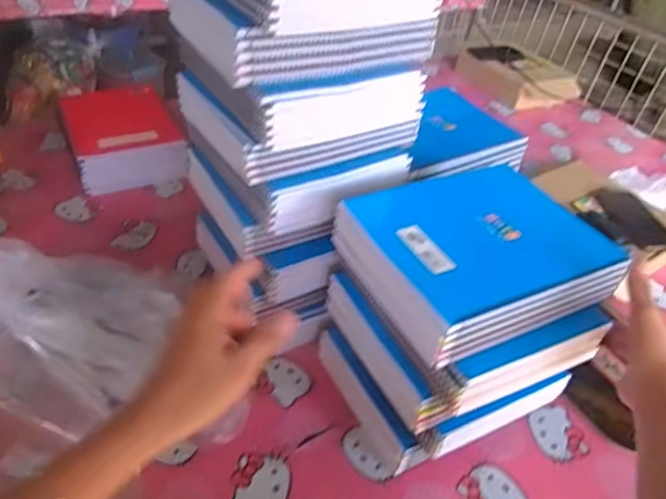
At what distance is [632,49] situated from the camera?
1588 millimetres

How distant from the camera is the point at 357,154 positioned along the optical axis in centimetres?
66.9

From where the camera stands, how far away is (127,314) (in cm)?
66.7

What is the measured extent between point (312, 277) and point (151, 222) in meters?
0.420

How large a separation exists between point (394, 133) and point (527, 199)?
181 millimetres

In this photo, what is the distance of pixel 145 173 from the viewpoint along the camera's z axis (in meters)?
1.067

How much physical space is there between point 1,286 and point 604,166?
4.495 ft

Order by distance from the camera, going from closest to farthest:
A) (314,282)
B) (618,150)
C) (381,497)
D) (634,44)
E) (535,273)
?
(535,273) → (381,497) → (314,282) → (618,150) → (634,44)

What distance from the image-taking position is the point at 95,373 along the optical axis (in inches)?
24.42

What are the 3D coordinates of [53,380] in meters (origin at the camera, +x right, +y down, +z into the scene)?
(-0.330, 0.154, 0.626)

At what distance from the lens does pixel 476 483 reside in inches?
27.06

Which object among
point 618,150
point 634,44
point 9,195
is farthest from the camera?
point 634,44

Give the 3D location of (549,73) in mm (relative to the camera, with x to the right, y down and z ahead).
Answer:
(639, -520, 1608)

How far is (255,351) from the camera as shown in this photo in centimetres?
38.6

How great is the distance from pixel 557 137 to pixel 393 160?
3.222ft

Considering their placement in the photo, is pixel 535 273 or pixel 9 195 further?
pixel 9 195

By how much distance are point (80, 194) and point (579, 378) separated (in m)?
0.937

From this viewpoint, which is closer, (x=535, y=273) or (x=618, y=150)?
(x=535, y=273)

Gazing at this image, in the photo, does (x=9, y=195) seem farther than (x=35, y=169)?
No

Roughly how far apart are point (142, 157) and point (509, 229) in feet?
2.447

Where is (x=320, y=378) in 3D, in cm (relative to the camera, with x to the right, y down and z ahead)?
(-1.8, 18.5, 77.4)

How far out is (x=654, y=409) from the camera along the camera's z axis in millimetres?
456

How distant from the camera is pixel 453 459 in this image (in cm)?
70.2
